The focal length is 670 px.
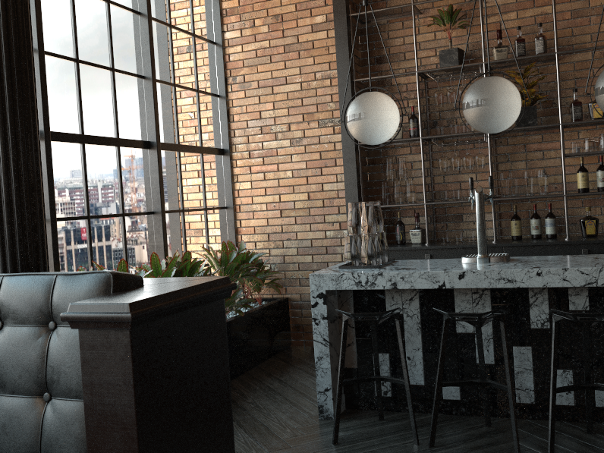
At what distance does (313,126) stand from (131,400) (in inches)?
192

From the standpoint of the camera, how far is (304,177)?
6183mm

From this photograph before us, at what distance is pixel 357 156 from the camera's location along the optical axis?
19.8 feet

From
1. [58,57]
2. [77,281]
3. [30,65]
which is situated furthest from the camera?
[58,57]

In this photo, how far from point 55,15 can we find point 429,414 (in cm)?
350

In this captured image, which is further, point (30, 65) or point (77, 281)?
point (30, 65)

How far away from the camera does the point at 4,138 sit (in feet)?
7.55

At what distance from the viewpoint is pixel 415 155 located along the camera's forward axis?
6.20 meters

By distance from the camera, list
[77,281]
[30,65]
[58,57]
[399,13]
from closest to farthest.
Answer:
[77,281] → [30,65] → [58,57] → [399,13]

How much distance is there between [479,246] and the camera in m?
4.08

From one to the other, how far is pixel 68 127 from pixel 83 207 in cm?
55

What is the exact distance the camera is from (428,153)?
6104mm

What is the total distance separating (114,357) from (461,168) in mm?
4851

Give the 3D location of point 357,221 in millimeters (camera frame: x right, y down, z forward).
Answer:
(353, -30, 4330)

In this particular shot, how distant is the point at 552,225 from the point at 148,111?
3.42m

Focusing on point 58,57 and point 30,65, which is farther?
point 58,57

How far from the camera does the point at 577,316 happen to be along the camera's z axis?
3.26 m

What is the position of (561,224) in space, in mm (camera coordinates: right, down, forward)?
(2225, -14, 5782)

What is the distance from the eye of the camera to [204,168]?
241 inches

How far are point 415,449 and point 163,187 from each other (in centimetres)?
287

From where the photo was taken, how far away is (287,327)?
626 cm

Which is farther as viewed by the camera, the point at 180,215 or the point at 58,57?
the point at 180,215

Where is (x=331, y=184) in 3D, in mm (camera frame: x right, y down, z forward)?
(271, -379, 6095)
